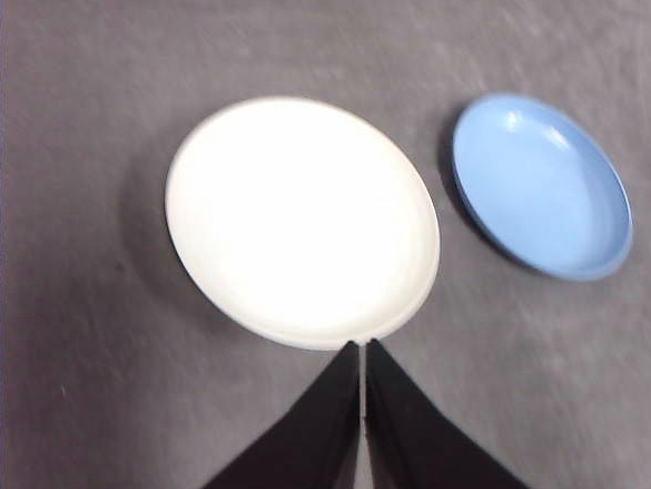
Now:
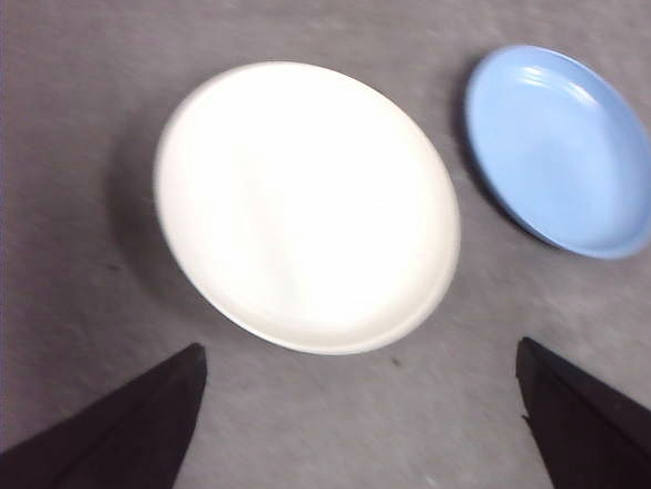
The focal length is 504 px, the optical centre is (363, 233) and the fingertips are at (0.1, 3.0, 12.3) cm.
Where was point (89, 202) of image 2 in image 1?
[103, 209]
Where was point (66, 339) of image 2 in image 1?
[71, 327]
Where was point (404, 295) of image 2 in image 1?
[386, 302]
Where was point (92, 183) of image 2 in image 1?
[108, 192]
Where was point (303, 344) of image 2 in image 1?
[287, 336]
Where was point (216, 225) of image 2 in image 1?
[217, 234]
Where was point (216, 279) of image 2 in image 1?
[213, 277]
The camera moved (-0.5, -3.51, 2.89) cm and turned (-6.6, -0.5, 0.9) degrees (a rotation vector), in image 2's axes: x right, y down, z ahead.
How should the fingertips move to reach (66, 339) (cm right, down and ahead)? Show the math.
In image 1: (71, 327)
Lens distortion: small
With the camera's turn undone = (71, 327) rotated by (6.6, 0.5, -0.9) degrees = (82, 272)
Shift in y = 272 - 339 = -67 px
Pixels from centre = 272 - 233 = 39 px
Depth = (focal length × move down - pixels from centre × move ahead) / shift = (504 × (-3.51) - 39 × 2.89) / (-67) = (-1769.04 - 112.71) / (-67) = -1881.75 / (-67) = 28.1 cm
Right of the camera ≈ -16.4 cm
Down from the camera ≈ 5.8 cm
Offset = (right, down, depth) - fingertips = (-16.4, 5.8, 28.1) - (0.1, 3.0, 12.3) = (-16.5, 2.8, 15.8) cm
If I closed now, would that point be between the fingertips? no
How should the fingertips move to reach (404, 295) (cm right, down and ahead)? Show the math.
In image 1: (386, 302)
Lens distortion: small
With the camera's turn undone = (386, 302) rotated by (6.6, 0.5, -0.9) degrees = (391, 243)
Shift in y = 243 - 295 = -52 px
Pixels from centre = 243 - 233 = 10 px
Depth = (focal length × move down - pixels from centre × move ahead) / shift = (504 × (-3.51) - 10 × 2.89) / (-52) = (-1769.04 - 28.9) / (-52) = -1797.94 / (-52) = 34.6 cm
Right of the camera = (x - centre x) × depth / focal length = (404 - 363) × 34.6 / 504 = 2.8 cm
Down from the camera = (y - centre y) × depth / focal length = (295 - 233) × 34.6 / 504 = 4.3 cm
Offset = (right, down, depth) - fingertips = (2.8, 4.3, 34.6) - (0.1, 3.0, 12.3) = (2.7, 1.3, 22.3) cm
If I closed now, would that point be between the fingertips? no
